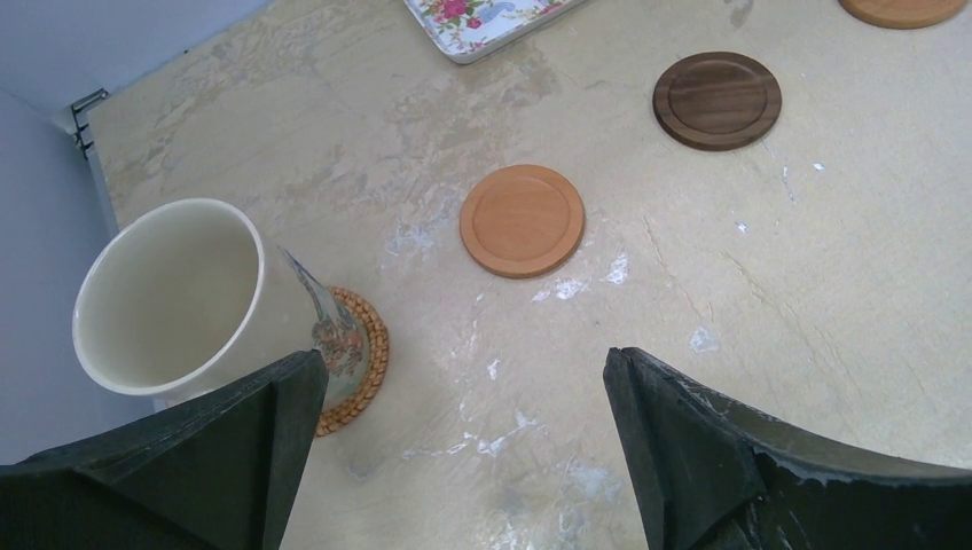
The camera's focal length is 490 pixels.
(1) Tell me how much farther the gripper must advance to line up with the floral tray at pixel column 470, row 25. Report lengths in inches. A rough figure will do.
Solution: 15 inches.
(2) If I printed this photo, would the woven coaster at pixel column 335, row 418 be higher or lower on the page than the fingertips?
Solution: The woven coaster at pixel column 335, row 418 is lower in the photo.
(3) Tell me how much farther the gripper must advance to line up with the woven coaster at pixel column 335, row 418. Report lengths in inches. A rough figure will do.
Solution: 3 inches.
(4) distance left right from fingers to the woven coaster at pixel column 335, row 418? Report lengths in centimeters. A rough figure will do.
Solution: Close to 10 centimeters to the left.
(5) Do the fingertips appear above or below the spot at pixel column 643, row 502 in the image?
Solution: In the image, the fingertips are above the spot at pixel column 643, row 502.
